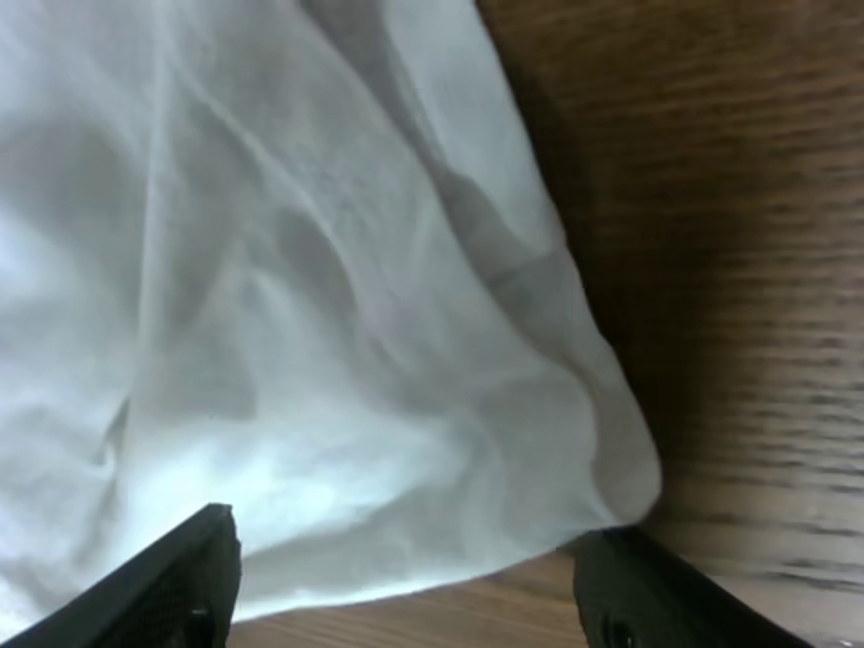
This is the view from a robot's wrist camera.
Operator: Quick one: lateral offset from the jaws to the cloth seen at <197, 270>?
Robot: About 1.6 in left, I think.
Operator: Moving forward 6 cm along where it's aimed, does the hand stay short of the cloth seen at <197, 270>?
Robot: no
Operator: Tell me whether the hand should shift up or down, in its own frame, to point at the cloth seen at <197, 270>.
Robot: The gripper should go up.
